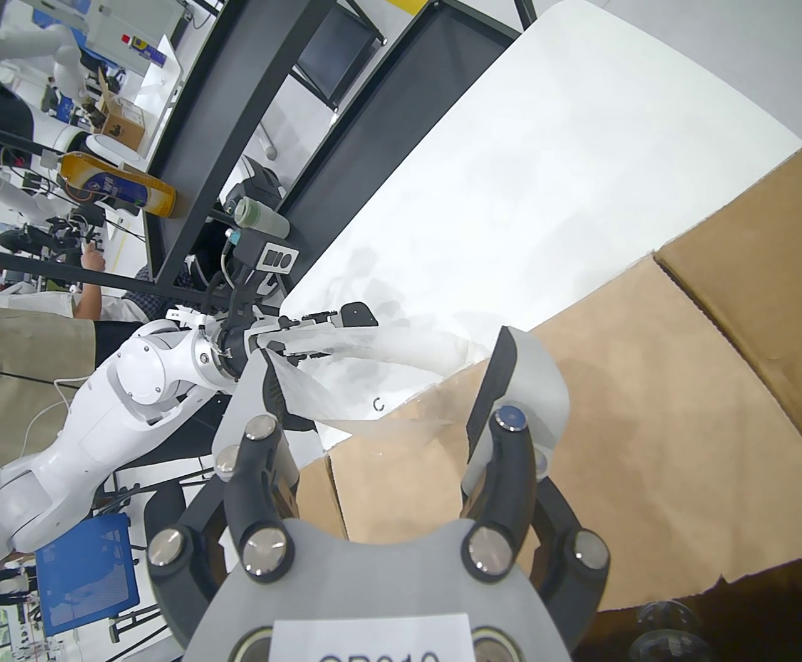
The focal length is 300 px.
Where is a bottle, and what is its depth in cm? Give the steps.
Pixel: (252, 214)
Edge pixels: (235, 209), (289, 227)
Span in the image = sqrt((289 - 235)^2 + (227 - 209)^2) = 57 px
Physical span: about 15.1 cm
Distance from the camera = focal length * physical span / span in the image = 300 * 15.1 / 57 = 79.5 cm
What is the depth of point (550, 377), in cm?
8.9
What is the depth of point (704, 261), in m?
0.114
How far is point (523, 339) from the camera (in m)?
0.099
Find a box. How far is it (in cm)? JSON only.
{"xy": [123, 125], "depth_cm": 119.5}
